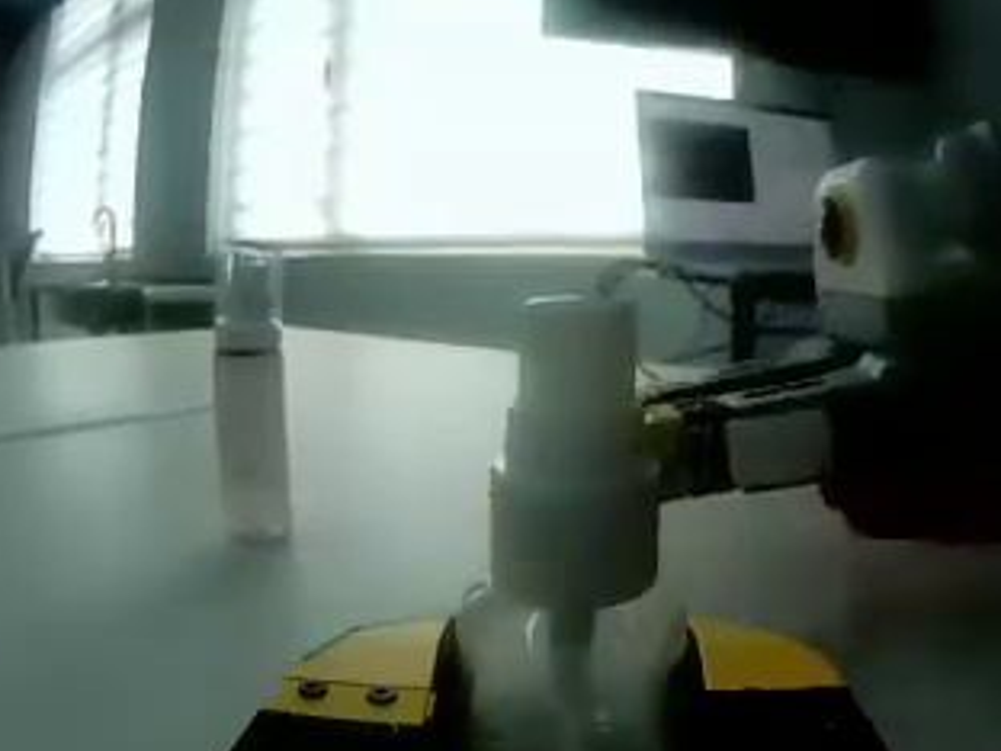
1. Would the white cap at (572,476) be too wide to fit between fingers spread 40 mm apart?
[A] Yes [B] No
[B]
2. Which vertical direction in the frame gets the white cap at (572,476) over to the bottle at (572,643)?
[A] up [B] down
[B]
